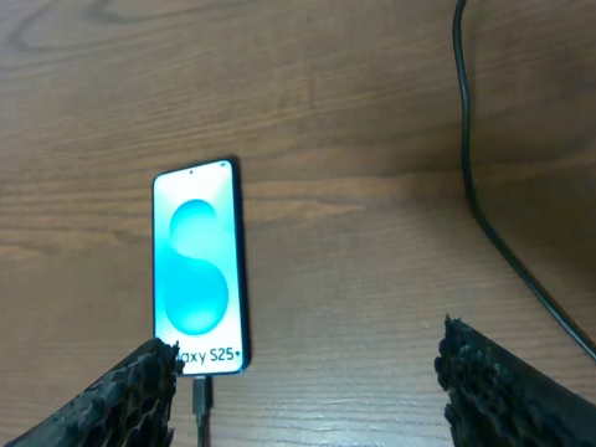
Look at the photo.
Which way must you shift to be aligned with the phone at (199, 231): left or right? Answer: My answer: left.
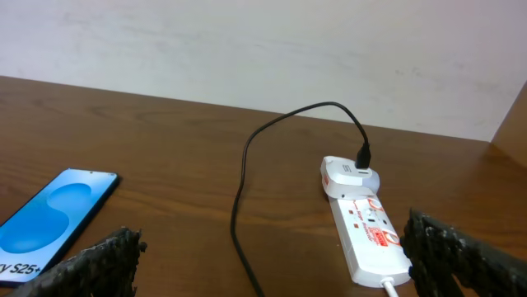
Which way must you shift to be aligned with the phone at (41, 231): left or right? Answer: My answer: left.
